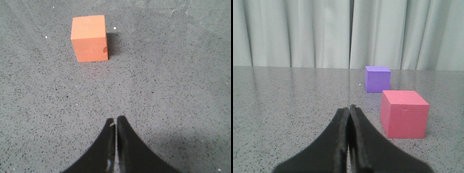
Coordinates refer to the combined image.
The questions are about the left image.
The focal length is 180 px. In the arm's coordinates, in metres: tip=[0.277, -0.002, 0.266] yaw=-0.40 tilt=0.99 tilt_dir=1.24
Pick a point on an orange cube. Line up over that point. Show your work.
Orange cube: pixel (90, 37)
Going straight down, the gripper lands at: (130, 172)
Offset right in the picture ≈ -0.051 m
Offset up in the picture ≈ 0.196 m
Picture right, in the arm's axes = (cos(yaw), sin(yaw)) = (cos(-0.40), sin(-0.40)) = (0.921, -0.389)
Picture up, in the arm's axes = (-sin(yaw), cos(yaw)) = (0.389, 0.921)
Move = offset right × picture right + offset up × picture up = -0.051 × (0.921, -0.389) + 0.196 × (0.389, 0.921) = (0.029, 0.200) m
Goal = tip + move = (0.277, -0.002) + (0.029, 0.200) = (0.306, 0.198) m
Length of the move = √(0.029² + 0.200²) = 0.202 m
Lined up before moving (within 0.02 m)? 0.202 ≥ 0.02, so no
